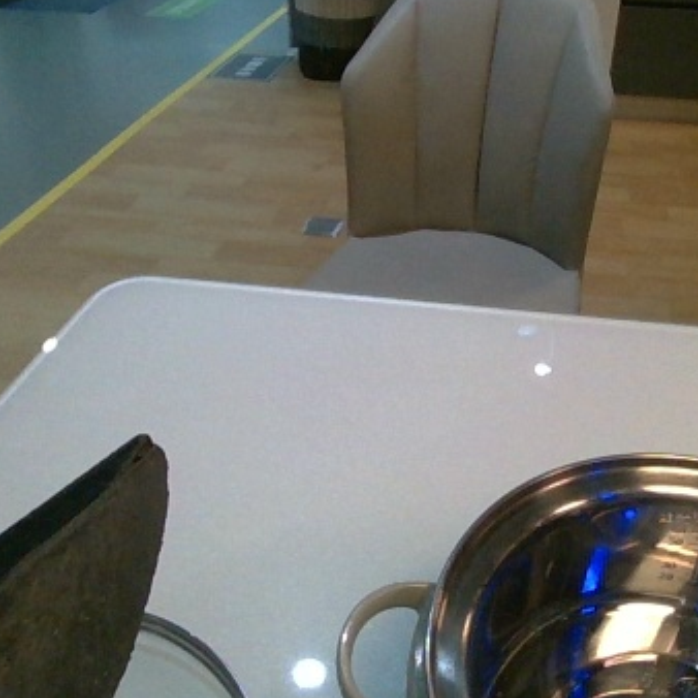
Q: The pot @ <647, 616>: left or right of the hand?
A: right
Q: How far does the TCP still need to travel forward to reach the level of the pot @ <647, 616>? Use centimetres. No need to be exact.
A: 20 cm
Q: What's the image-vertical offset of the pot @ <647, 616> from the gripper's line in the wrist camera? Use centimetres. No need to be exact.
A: 28 cm down
